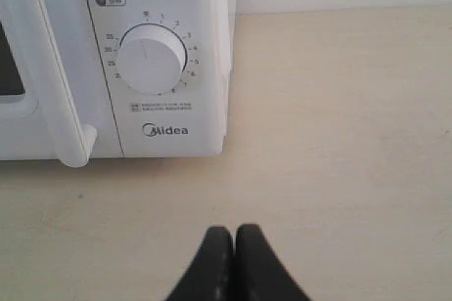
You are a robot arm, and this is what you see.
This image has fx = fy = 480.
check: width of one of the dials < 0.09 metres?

yes

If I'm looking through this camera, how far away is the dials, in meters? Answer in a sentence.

That's 0.319 metres.

